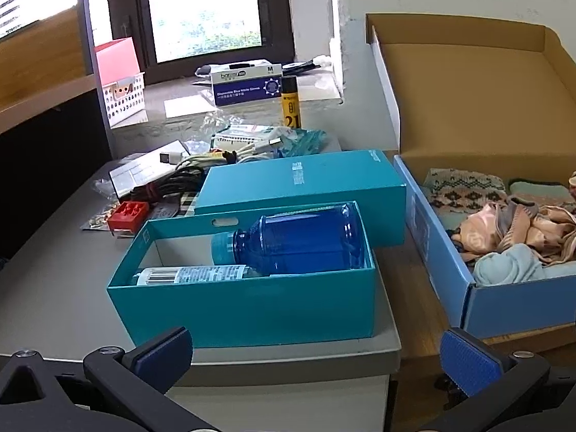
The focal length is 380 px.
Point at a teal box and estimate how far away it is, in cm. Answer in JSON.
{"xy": [363, 176], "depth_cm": 30.9}
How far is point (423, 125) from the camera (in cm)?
46.3
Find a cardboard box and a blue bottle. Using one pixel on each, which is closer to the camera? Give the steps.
Cardboard box: at (514, 109), depth ≈ 47.4 cm
Blue bottle: at (323, 238), depth ≈ 25.2 cm
Comparison: 25.2 < 47.4
Closer to the camera: blue bottle
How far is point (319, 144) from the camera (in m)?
0.54
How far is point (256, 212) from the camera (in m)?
0.28
